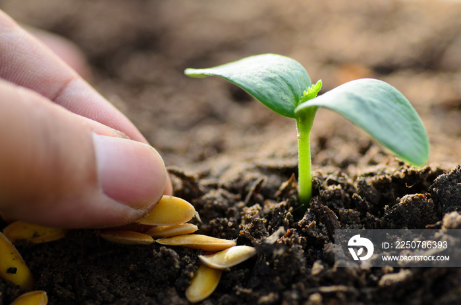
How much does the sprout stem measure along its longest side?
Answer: 1.5 cm.
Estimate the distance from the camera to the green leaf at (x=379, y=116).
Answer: 6.0 cm.
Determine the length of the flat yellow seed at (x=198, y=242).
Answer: 1.1 cm.
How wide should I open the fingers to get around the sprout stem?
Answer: 0.2 cm.
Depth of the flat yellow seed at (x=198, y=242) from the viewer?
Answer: 7.1 cm.
